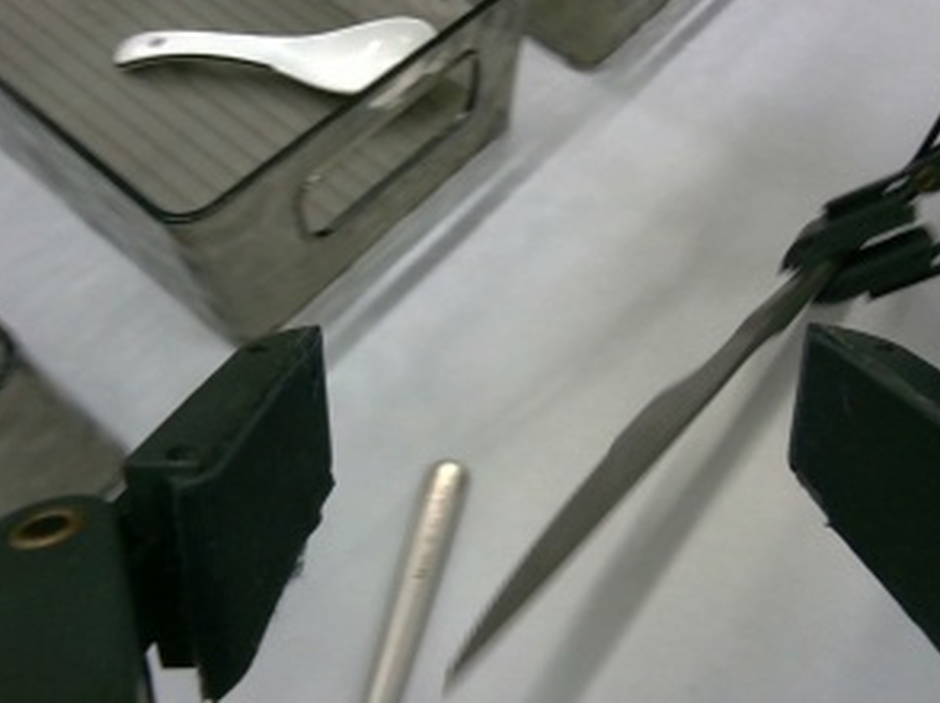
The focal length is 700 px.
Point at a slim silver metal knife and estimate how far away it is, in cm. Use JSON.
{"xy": [631, 448], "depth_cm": 23.1}
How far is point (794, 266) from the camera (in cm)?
22.7
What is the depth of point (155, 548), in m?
0.07
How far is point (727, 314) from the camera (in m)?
0.26
